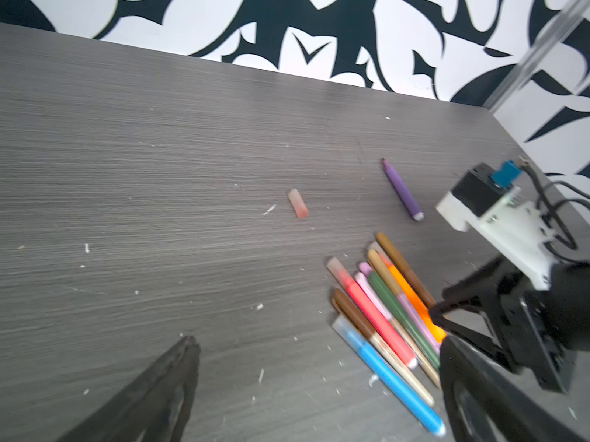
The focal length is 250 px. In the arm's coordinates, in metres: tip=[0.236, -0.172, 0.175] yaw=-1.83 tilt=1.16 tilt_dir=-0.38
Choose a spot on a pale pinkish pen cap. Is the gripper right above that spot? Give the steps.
Pale pinkish pen cap: at (293, 195)
Where the gripper would land: (263, 393)
Error right in the picture ≈ 0.013 m
Error up in the picture ≈ 0.207 m
Picture right, in the arm's axes = (cos(yaw), sin(yaw)) = (cos(-1.83), sin(-1.83)) = (-0.256, -0.967)
Picture up, in the arm's axes = (-sin(yaw), cos(yaw)) = (0.967, -0.256)
Move = error right * picture right + error up * picture up = 0.013 * (-0.256, -0.967) + 0.207 * (0.967, -0.256) = (0.197, -0.066) m
Target = tip + move = (0.236, -0.172) + (0.197, -0.066) = (0.433, -0.238) m
Distance to move = sqrt(0.197^2 + (-0.066)^2) = 0.208 m
Lined up (within 0.02 m)? 0.208 >= 0.02, so no
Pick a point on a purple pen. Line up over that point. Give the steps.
Purple pen: at (392, 174)
Where the gripper would land: (263, 393)
Error right in the picture ≈ 0.178 m
Error up in the picture ≈ 0.289 m
Picture right, in the arm's axes = (cos(yaw), sin(yaw)) = (cos(-1.83), sin(-1.83)) = (-0.256, -0.967)
Picture up, in the arm's axes = (-sin(yaw), cos(yaw)) = (0.967, -0.256)
Move = error right * picture right + error up * picture up = 0.178 * (-0.256, -0.967) + 0.289 * (0.967, -0.256) = (0.234, -0.246) m
Target = tip + move = (0.236, -0.172) + (0.234, -0.246) = (0.470, -0.418) m
Distance to move = sqrt(0.234^2 + (-0.246)^2) = 0.340 m
Lined up before moving (within 0.02 m)? 0.340 >= 0.02, so no
